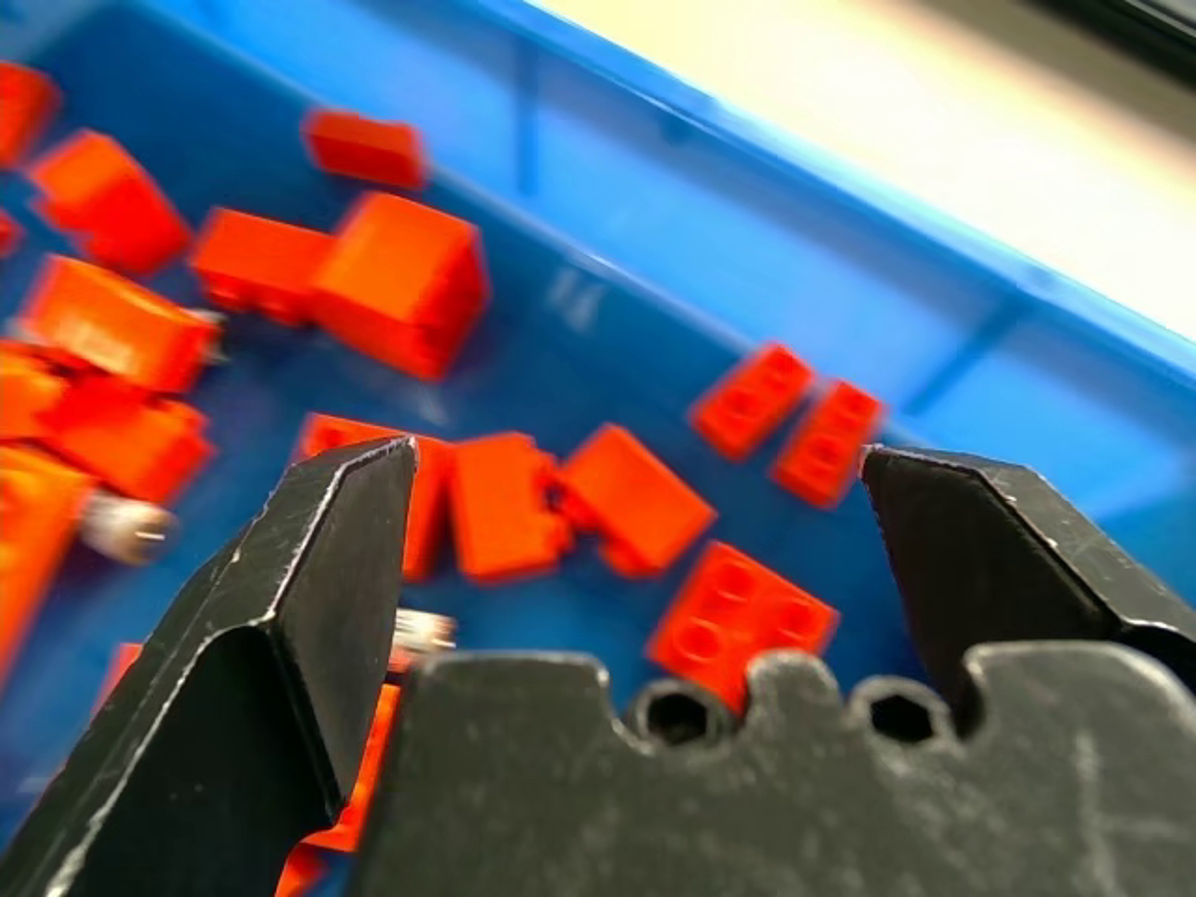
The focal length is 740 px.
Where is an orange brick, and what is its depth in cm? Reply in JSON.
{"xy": [621, 494], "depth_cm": 16.6}
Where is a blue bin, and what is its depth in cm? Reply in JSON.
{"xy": [666, 234], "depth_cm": 17.2}
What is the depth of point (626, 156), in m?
0.16
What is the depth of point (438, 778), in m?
0.05
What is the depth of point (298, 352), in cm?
18.9
